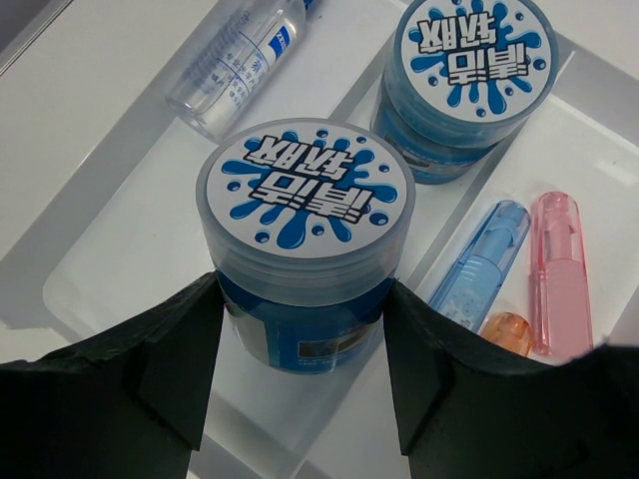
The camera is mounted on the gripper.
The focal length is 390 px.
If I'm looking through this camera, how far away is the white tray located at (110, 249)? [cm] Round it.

Maybe 21 cm.

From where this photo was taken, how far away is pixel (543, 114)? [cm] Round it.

Roughly 22 cm.

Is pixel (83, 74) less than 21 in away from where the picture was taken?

Yes.

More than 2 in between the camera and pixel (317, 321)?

Yes.

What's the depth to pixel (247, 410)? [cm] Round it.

The depth is 19 cm.

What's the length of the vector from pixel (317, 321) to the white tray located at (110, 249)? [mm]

They're about 145 mm apart.

